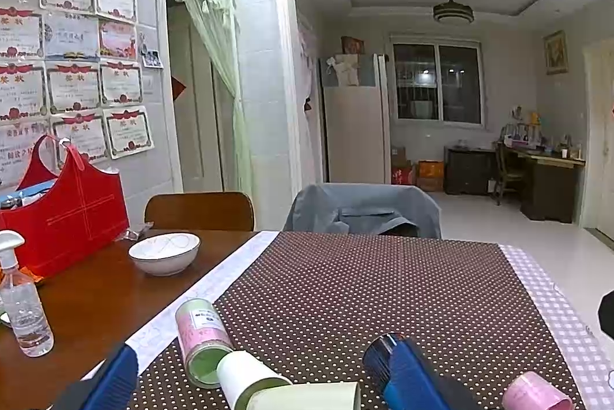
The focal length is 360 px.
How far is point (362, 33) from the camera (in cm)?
422.8
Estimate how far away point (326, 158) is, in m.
3.919
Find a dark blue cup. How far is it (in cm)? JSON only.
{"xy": [381, 355], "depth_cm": 39.7}
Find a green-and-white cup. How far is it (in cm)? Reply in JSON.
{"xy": [245, 381], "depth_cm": 34.9}
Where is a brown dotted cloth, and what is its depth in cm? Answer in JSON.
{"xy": [317, 291], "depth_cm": 65.5}
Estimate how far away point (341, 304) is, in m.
0.603
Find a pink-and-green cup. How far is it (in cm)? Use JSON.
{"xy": [202, 340], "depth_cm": 42.6}
